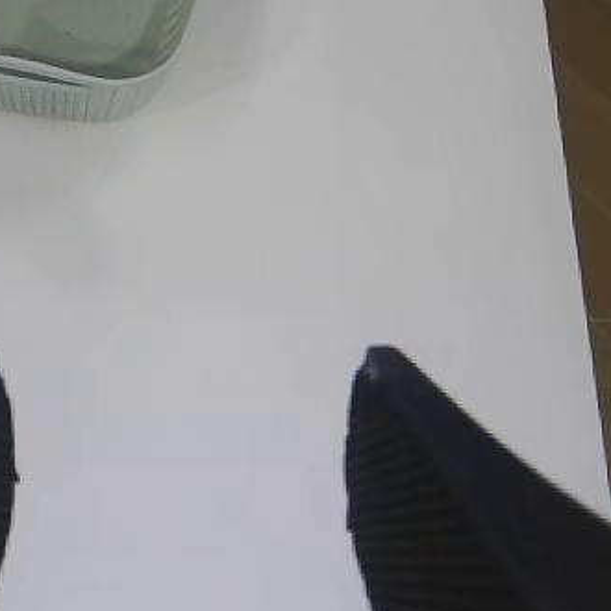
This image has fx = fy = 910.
[request] What's the distance between the gripper's fingertips and the basket @ (26, 17)?
[reply] About 425 millimeters.
